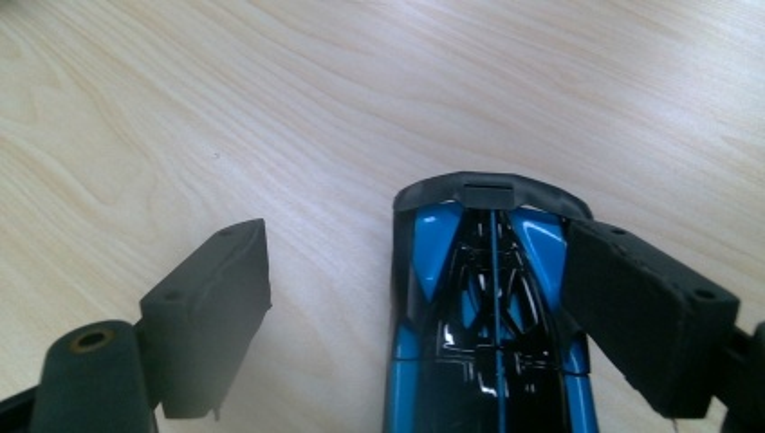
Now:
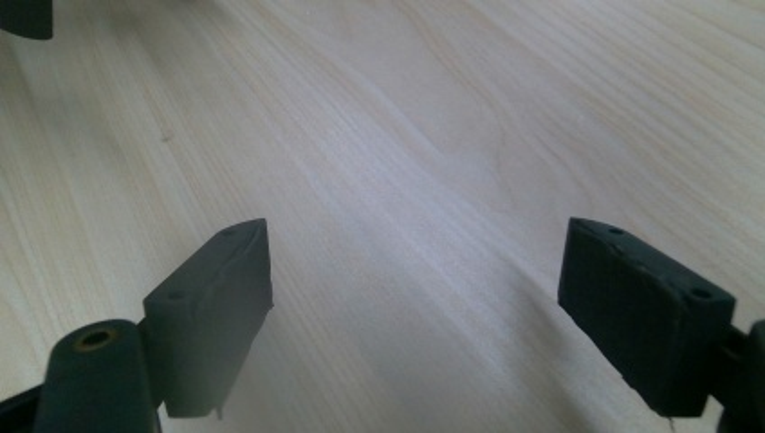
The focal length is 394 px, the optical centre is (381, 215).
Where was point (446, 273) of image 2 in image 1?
[100, 302]
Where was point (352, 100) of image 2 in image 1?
[33, 175]
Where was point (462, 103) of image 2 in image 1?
[125, 161]
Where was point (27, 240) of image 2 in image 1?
out of view
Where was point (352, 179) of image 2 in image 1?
[28, 244]
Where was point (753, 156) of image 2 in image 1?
[330, 160]
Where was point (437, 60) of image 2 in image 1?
[109, 128]
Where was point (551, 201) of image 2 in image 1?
[185, 226]
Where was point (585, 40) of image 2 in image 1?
[227, 91]
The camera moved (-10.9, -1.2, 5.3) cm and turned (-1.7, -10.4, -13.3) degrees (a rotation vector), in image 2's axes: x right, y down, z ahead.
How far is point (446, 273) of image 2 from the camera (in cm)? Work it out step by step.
Same point in image 1: (100, 302)
Lens distortion: small
With the camera's turn undone = (100, 302) rotated by (1.7, 10.4, 13.3) degrees = (187, 230)
Disparity in x = 187 - 446 = -259 px
Pixels from centre = 187 - 381 = -194 px
Depth = (focal length × move right - pixels from centre × move ahead) / disparity = (394 × (-10.9) - (-194) × 5.3) / (-259) = (-4294.6 - (-1028.2)) / (-259) = -3266.4 / (-259) = 12.6 cm
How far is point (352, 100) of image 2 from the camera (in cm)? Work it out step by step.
Same point in image 1: (33, 175)
Lens distortion: small
With the camera's turn undone = (33, 175) rotated by (1.7, 10.4, 13.3) degrees = (158, 107)
Disparity in x = 158 - 352 = -194 px
Pixels from centre = 158 - 381 = -223 px
Depth = (focal length × move right - pixels from centre × move ahead) / disparity = (394 × (-10.9) - (-223) × 5.3) / (-194) = (-4294.6 - (-1181.9)) / (-194) = -3112.7 / (-194) = 16.0 cm
